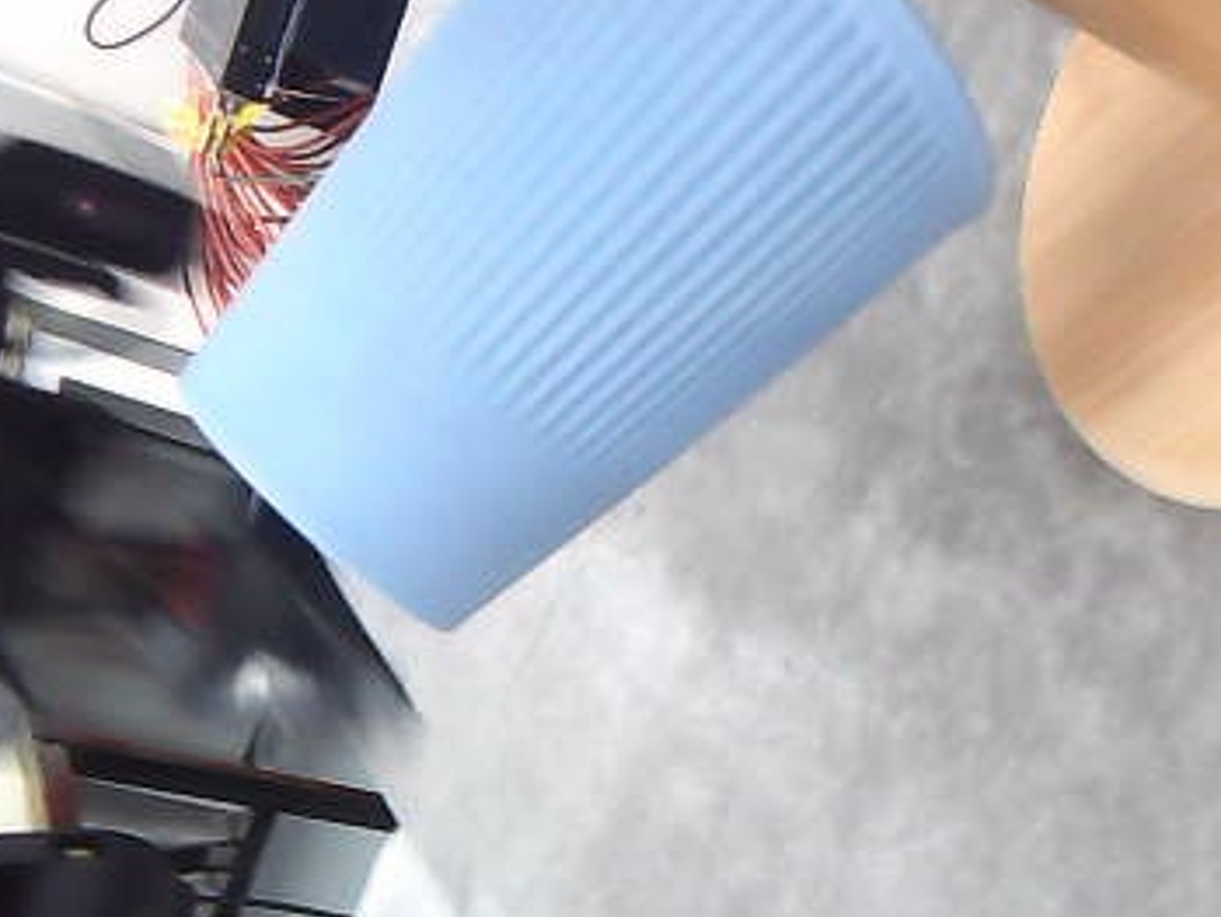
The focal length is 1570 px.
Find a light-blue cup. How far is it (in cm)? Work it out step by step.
Pixel: (685, 130)
Edges: (419, 53), (723, 418)
Span in the image = sqrt((723 - 419)**2 + (418 - 53)**2) = 475 px
Real span ~ 6.0 cm
Depth = focal length * real span / span in the image = 1570 * 6.0 / 475 = 19.8 cm
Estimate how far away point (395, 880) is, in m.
0.590
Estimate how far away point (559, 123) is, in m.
0.187
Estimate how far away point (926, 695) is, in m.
0.351
